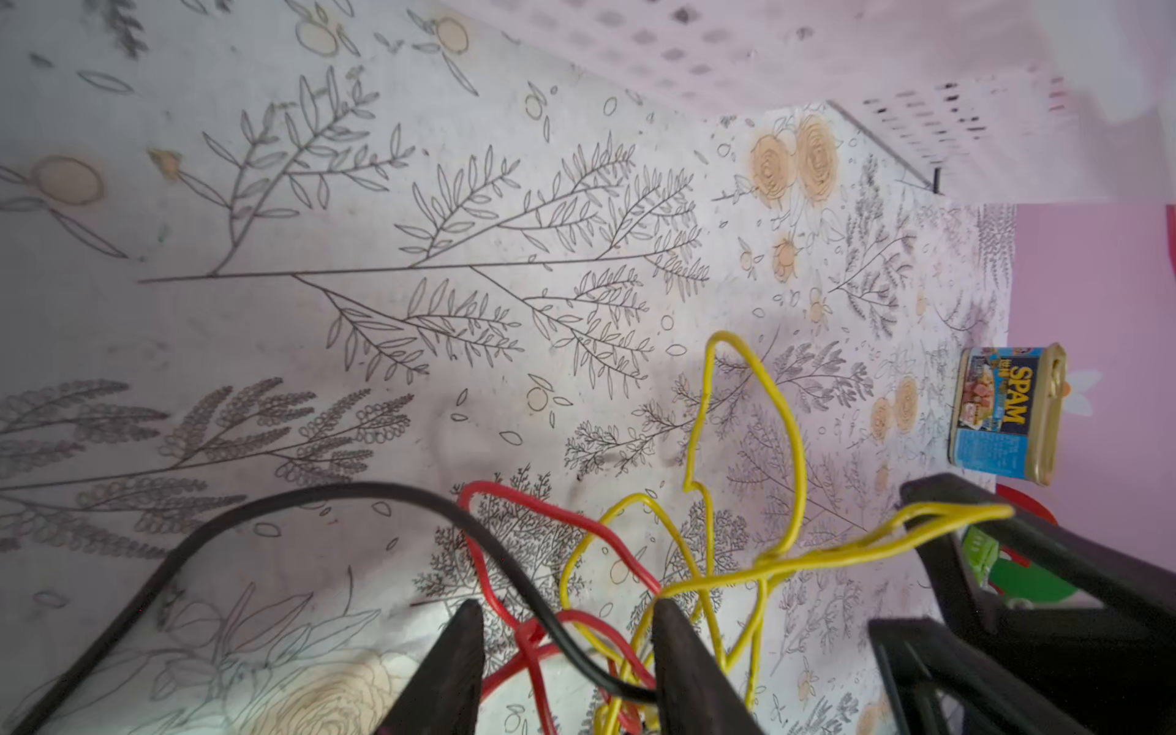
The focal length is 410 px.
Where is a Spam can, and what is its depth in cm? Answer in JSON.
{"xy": [1010, 389], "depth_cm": 31.5}
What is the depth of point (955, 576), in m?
0.131
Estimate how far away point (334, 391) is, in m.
0.102
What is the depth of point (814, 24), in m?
0.094
